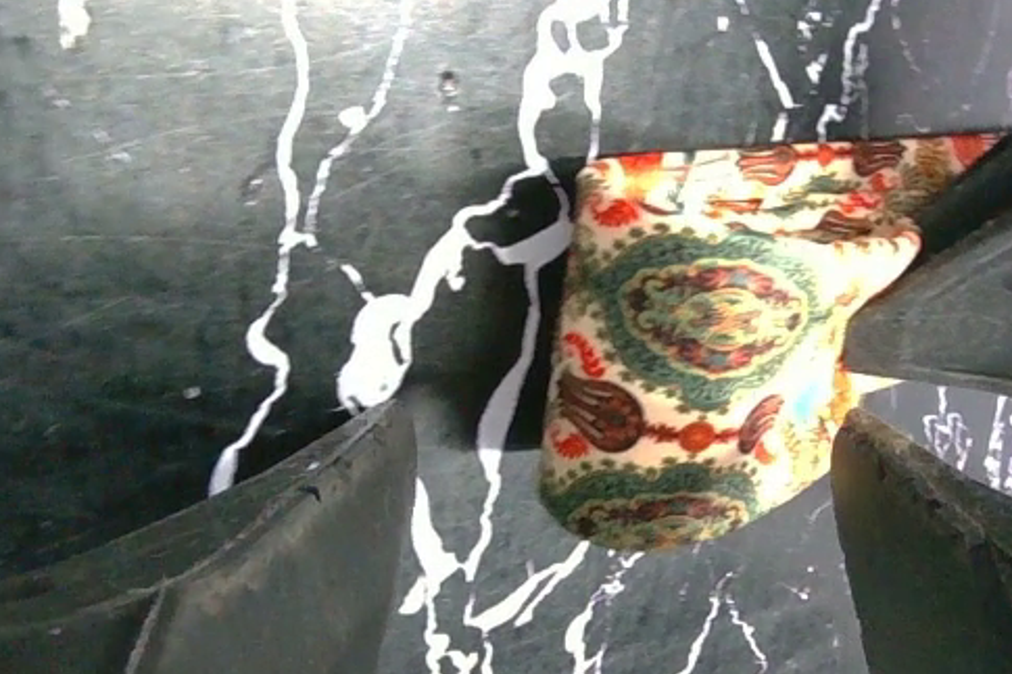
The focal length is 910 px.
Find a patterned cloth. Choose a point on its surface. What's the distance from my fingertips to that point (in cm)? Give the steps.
Where the fingertips would meet: at (620, 423), depth ≈ 14.9 cm
Patterned cloth: at (739, 245), depth ≈ 14.9 cm
Forward = object depth - fingertip depth = 14.9 - 14.9 = 0.0 cm
Right of the fingertips ≈ 2.0 cm
Down from the fingertips ≈ -2.9 cm
Straight-line distance = sqrt(forward^2 + right^2 + down^2) = sqrt(0.0^2 + 2.0^2 + (-2.9)^2) = 3.5 cm
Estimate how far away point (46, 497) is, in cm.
12.1
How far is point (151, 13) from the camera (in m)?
0.112
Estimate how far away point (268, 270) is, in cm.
13.1
